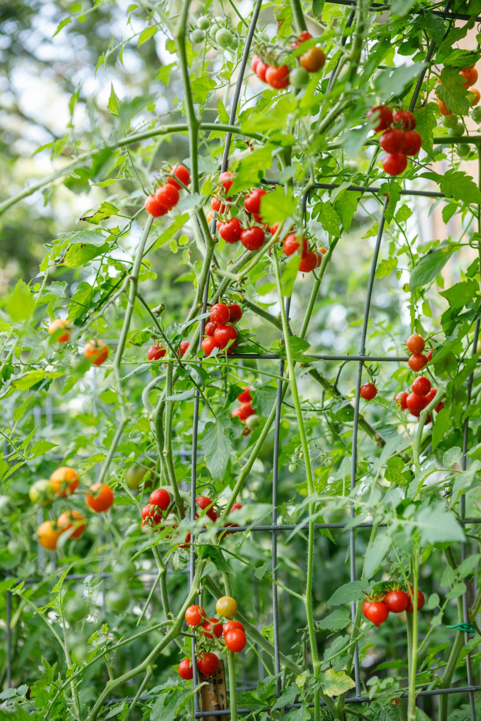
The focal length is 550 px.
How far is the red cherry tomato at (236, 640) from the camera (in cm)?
77.5
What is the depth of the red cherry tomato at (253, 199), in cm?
80.0
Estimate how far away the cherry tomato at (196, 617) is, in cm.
81.3
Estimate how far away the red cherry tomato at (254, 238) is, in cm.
81.2
